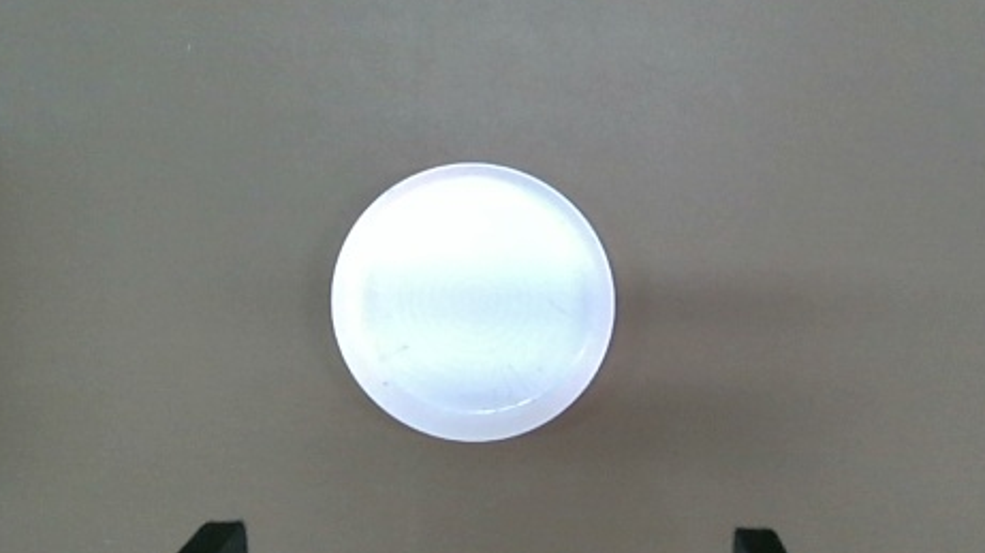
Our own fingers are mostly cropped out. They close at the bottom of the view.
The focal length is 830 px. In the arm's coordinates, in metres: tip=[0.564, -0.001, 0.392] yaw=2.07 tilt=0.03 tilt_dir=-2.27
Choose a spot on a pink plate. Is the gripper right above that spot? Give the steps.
Pink plate: at (473, 304)
Where the gripper would land: (536, 283)
Error right in the picture ~ -0.043 m
Error up in the picture ~ -0.013 m
Picture right, in the arm's axes = (cos(yaw), sin(yaw)) = (cos(2.07), sin(2.07)) = (-0.479, 0.878)
Picture up, in the arm's axes = (-sin(yaw), cos(yaw)) = (-0.878, -0.479)
Move = error right * picture right + error up * picture up = -0.043 * (-0.479, 0.878) + (-0.013) * (-0.878, -0.479) = (0.032, -0.032) m
Target = tip + move = (0.564, -0.001) + (0.032, -0.032) = (0.596, -0.033) m
Length of the move = sqrt(0.032**2 + (-0.032)**2) = 0.045 m
Lined up (within 0.02 m)? 0.045 >= 0.02, so no
